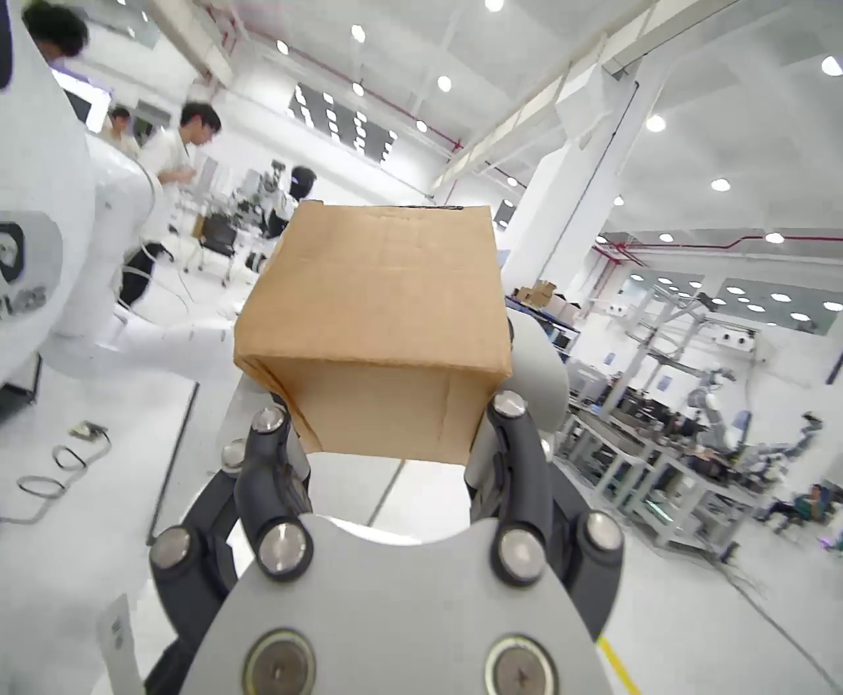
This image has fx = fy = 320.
<question>Can you estimate how wide the carton actually is? Roughly is fine.</question>
<answer>Roughly 8 cm.</answer>
